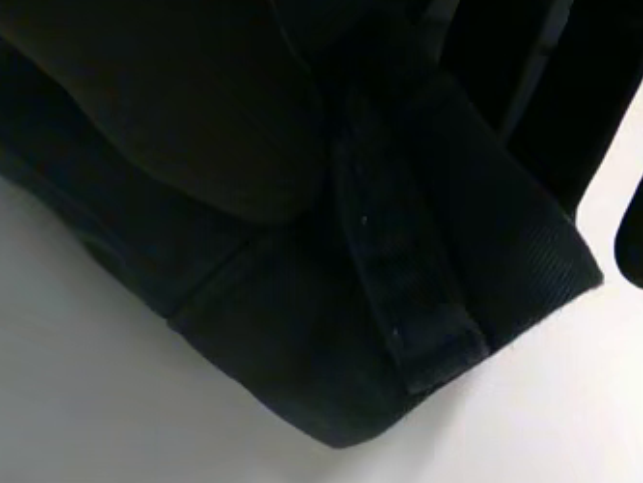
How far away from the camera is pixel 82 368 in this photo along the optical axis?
0.153m

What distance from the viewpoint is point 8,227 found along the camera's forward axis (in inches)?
6.31

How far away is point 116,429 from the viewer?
0.494 feet

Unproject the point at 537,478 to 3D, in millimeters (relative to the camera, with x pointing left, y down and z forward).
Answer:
(-60, 66, 203)

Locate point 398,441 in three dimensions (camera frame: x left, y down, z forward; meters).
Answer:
(-0.019, 0.049, 0.185)

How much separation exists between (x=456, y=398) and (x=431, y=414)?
11 millimetres

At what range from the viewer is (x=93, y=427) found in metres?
0.148

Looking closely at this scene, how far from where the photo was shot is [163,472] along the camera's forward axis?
151mm

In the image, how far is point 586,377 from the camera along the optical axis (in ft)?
0.780

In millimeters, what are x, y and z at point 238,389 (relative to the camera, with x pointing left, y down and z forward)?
(18, 32, 168)

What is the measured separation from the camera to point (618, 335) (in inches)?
10.25

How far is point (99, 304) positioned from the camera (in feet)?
0.532

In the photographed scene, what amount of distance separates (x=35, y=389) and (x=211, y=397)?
0.034 meters

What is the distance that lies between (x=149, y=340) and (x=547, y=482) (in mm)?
117

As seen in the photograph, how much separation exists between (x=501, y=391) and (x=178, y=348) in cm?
9.6

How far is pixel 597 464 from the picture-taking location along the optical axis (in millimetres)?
220

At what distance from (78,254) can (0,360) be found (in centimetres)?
2.8
